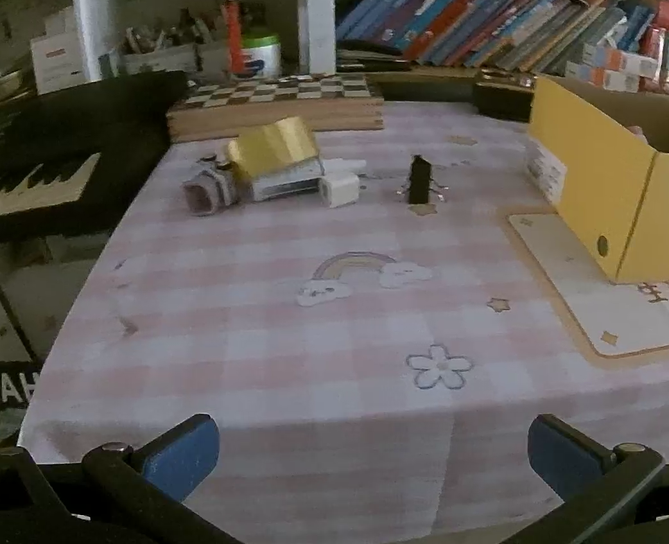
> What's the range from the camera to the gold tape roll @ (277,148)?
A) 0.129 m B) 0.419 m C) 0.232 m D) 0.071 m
B
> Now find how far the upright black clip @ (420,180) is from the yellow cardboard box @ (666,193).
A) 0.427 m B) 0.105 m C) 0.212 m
C
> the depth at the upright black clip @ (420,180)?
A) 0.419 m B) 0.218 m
A
